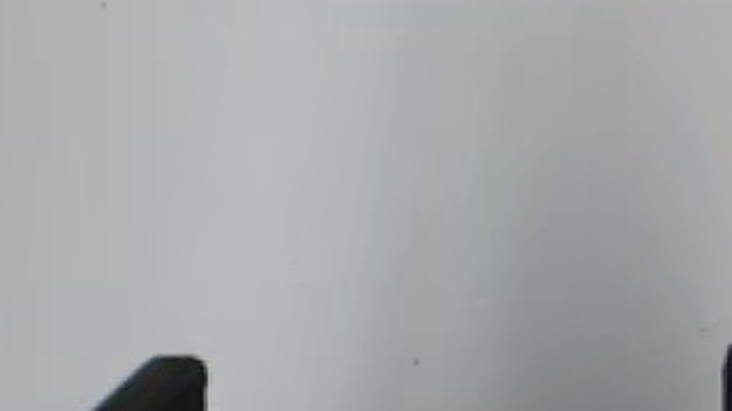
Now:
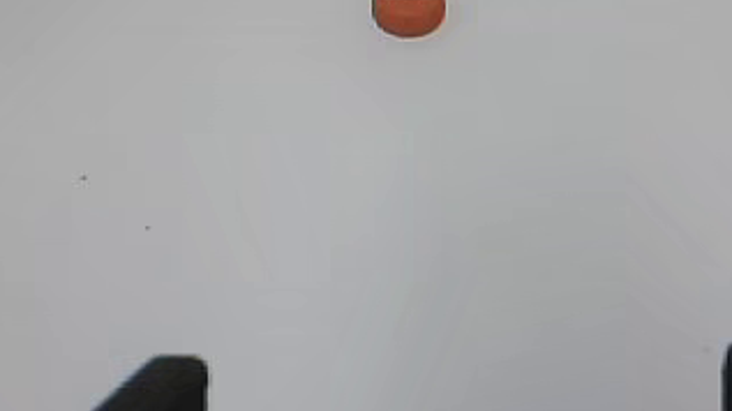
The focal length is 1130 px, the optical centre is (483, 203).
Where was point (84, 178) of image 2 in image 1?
out of view
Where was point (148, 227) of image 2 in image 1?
[108, 18]
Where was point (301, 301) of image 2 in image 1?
[282, 108]
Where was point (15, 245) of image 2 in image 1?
out of view
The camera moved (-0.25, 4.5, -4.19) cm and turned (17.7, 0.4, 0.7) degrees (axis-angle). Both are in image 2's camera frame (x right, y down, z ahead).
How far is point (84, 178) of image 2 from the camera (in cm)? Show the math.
Same point in image 1: out of view, so can't triangulate
Depth ≈ 40.0 cm
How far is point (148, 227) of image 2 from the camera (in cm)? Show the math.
Same point in image 1: (108, 18)
Lens distortion: small
With the camera's turn undone = (108, 18) rotated by (-17.7, -0.4, -0.7) degrees = (100, 375)
Shift in y = 375 - 227 = 148 px
Pixels from centre = 375 - 203 = 172 px
Depth = (focal length * move down - pixels from centre * move ahead) / shift = (1130 * 4.5 - 172 * (-4.19)) / 148 = (5085 - (-720.68)) / 148 = 5805.68 / 148 = 39.2 cm
